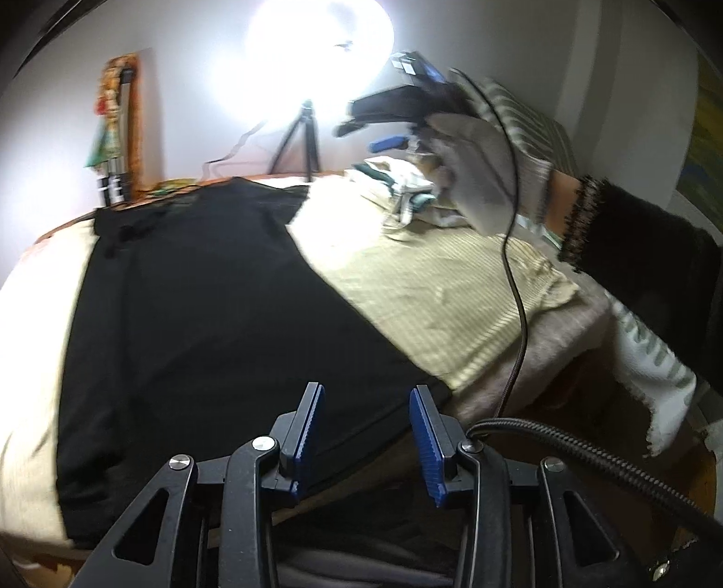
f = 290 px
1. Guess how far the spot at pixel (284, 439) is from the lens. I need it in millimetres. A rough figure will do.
77
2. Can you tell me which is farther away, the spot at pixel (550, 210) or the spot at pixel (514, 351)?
spot at pixel (514, 351)
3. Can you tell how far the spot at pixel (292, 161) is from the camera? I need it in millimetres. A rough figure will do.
631
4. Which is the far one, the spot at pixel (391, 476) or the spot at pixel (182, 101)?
spot at pixel (182, 101)
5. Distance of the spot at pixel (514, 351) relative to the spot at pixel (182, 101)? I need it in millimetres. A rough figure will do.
727
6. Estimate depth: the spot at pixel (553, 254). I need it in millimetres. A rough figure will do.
569
